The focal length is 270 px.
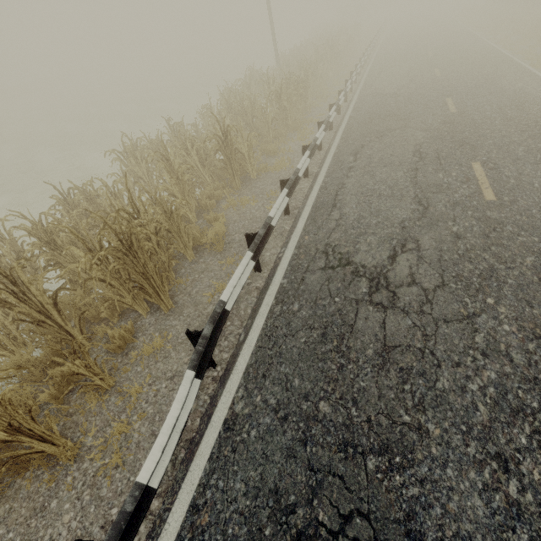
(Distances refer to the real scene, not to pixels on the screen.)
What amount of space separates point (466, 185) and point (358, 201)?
227cm

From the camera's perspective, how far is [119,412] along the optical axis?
3699mm

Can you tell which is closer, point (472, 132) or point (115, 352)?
point (115, 352)

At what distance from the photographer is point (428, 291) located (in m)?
4.03

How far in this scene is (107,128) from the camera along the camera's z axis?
20281 mm

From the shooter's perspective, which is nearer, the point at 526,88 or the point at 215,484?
the point at 215,484

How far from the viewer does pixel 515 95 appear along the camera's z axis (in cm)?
957

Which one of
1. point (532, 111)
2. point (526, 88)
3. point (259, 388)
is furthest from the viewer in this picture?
point (526, 88)

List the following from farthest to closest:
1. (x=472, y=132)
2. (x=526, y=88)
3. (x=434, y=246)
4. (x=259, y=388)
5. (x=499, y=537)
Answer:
(x=526, y=88), (x=472, y=132), (x=434, y=246), (x=259, y=388), (x=499, y=537)

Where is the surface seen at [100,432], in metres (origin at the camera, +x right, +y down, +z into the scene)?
(-2.23, 2.12, 3.54)

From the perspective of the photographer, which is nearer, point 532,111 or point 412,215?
point 412,215

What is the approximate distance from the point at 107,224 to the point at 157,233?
51.2 inches

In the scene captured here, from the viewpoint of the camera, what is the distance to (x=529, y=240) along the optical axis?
4438 millimetres

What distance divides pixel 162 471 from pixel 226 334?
2050 millimetres

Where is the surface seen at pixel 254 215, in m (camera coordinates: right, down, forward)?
(-0.40, -1.41, 6.89)

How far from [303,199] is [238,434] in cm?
552

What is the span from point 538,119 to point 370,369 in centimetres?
973

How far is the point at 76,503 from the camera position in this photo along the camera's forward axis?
9.89 ft

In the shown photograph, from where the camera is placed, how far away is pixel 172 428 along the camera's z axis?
8.30ft

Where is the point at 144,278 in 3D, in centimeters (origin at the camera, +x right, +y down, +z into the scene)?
(-202, 13, 432)
